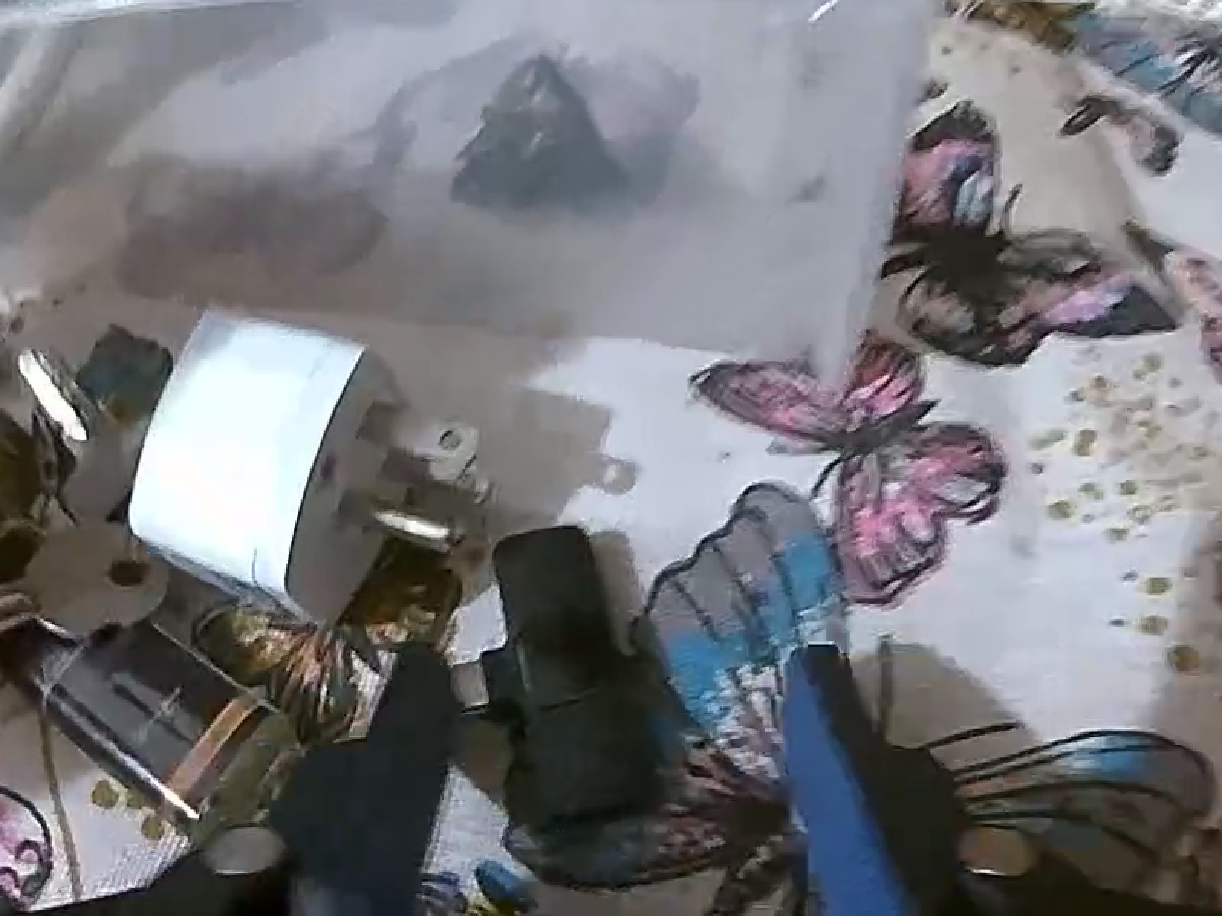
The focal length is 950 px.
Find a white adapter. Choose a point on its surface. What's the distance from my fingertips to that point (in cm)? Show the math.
Where the fingertips would meet: at (619, 703), depth: about 12.9 cm
White adapter: at (283, 447), depth: about 11.9 cm
Forward = object depth - fingertip depth = 11.9 - 12.9 = -1.0 cm
Right of the fingertips: about -4.4 cm
Down from the fingertips: about -3.6 cm
Distance = sqrt(forward^2 + right^2 + down^2) = sqrt((-1.0)^2 + (-4.4)^2 + (-3.6)^2) = 5.8 cm
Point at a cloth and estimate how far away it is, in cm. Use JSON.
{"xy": [1210, 496], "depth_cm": 14.4}
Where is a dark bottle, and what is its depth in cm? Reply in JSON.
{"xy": [164, 724], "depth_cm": 11.7}
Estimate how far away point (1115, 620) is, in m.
0.13
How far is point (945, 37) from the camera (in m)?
0.24
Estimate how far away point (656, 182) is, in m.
0.14
